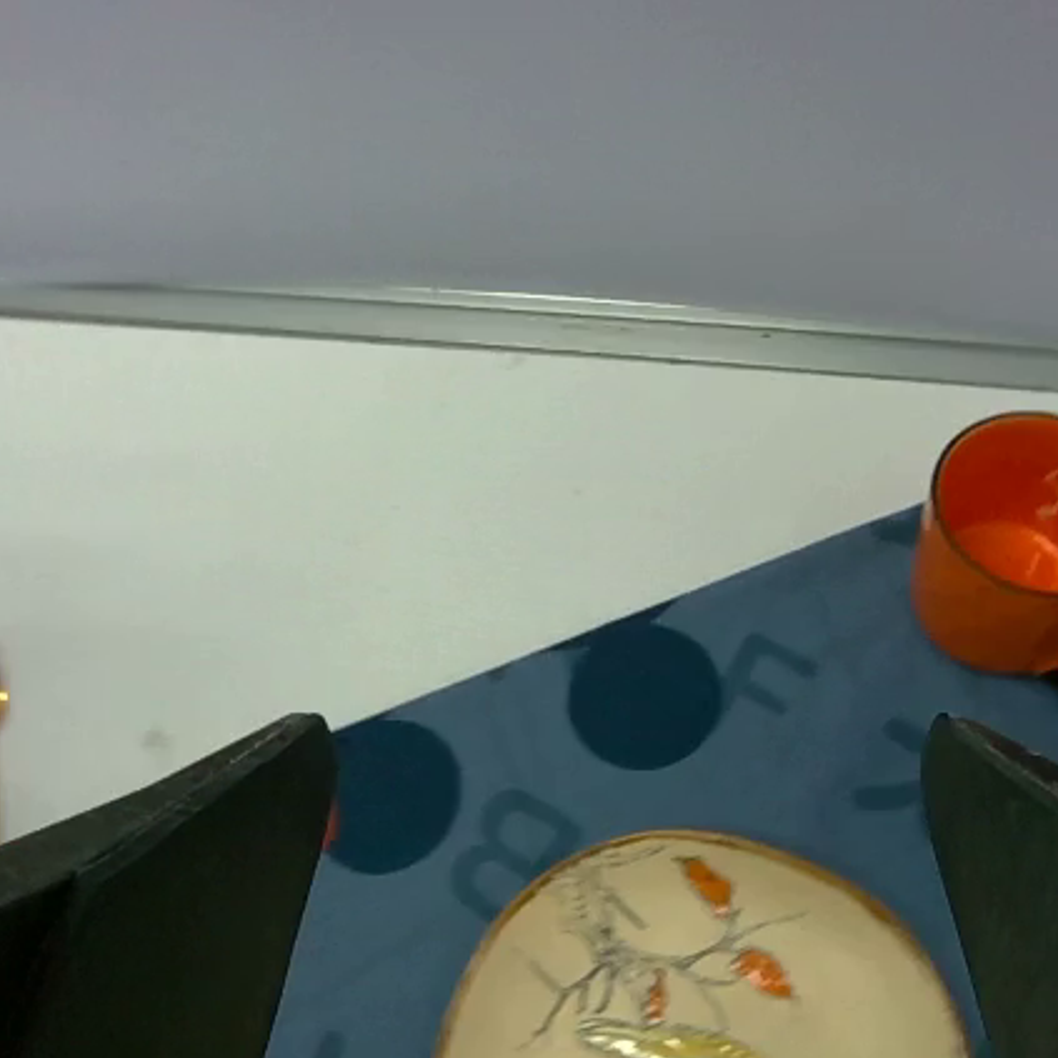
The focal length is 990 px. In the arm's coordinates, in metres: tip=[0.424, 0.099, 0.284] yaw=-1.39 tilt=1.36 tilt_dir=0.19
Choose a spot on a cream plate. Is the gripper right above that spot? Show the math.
Cream plate: at (694, 1019)
Spot straight below the gripper: (683, 985)
Error right in the image ≈ 0.003 m
Error up in the image ≈ -0.012 m
Image right, in the arm's axes = (cos(yaw), sin(yaw)) = (cos(-1.39), sin(-1.39)) = (0.180, -0.984)
Image up, in the arm's axes = (-sin(yaw), cos(yaw)) = (0.984, 0.180)
Move = error right * image right + error up * image up = 0.003 * (0.180, -0.984) + (-0.012) * (0.984, 0.180) = (-0.011, -0.005) m
New position = tip + move = (0.424, 0.099) + (-0.011, -0.005) = (0.413, 0.094) m
Length of the move = sqrt((-0.011)^2 + (-0.005)^2) = 0.012 m
Lined up (within 0.02 m)? 0.012 < 0.02, so yes
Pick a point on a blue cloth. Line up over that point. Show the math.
Blue cloth: at (761, 706)
Spot straight below the gripper: (683, 985)
Error right in the image ≈ 0.038 m
Error up in the image ≈ 0.121 m
Image right, in the arm's axes = (cos(yaw), sin(yaw)) = (cos(-1.39), sin(-1.39)) = (0.180, -0.984)
Image up, in the arm's axes = (-sin(yaw), cos(yaw)) = (0.984, 0.180)
Move = error right * image right + error up * image up = 0.038 * (0.180, -0.984) + 0.121 * (0.984, 0.180) = (0.126, -0.016) m
New position = tip + move = (0.424, 0.099) + (0.126, -0.016) = (0.550, 0.083) m
Length of the move = sqrt(0.126^2 + (-0.016)^2) = 0.127 m
Lined up already (within 0.02 m)? 0.127 >= 0.02, so no
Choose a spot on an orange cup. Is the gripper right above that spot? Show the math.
Orange cup: at (1039, 526)
Spot straight below the gripper: (683, 985)
Error right in the image ≈ 0.167 m
Error up in the image ≈ 0.189 m
Image right, in the arm's axes = (cos(yaw), sin(yaw)) = (cos(-1.39), sin(-1.39)) = (0.180, -0.984)
Image up, in the arm's axes = (-sin(yaw), cos(yaw)) = (0.984, 0.180)
Move = error right * image right + error up * image up = 0.167 * (0.180, -0.984) + 0.189 * (0.984, 0.180) = (0.216, -0.130) m
New position = tip + move = (0.424, 0.099) + (0.216, -0.130) = (0.640, -0.031) m
Length of the move = sqrt(0.216^2 + (-0.130)^2) = 0.252 m
Lined up (within 0.02 m)? 0.252 >= 0.02, so no
